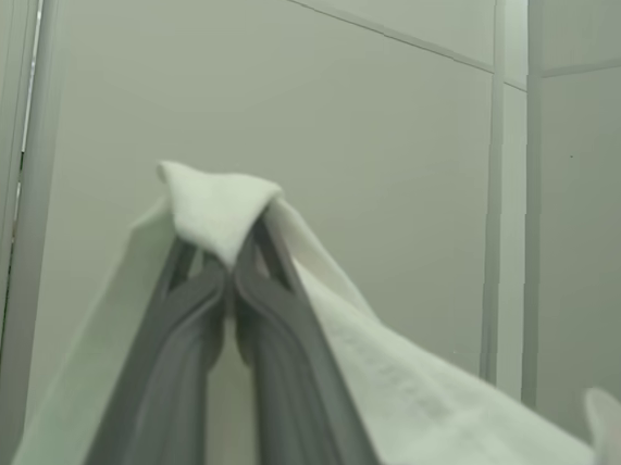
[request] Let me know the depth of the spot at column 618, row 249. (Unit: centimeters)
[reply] Around 119.5 cm.
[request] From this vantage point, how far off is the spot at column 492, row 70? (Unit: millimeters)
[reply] Roughly 1349 mm from the viewpoint.
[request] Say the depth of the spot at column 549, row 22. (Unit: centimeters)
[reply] 106.9 cm.
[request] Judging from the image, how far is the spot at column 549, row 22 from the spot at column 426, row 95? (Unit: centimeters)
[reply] About 26.8 cm.
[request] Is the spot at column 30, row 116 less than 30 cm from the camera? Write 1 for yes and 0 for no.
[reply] 0
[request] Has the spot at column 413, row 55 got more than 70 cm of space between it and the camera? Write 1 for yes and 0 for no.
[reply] 1
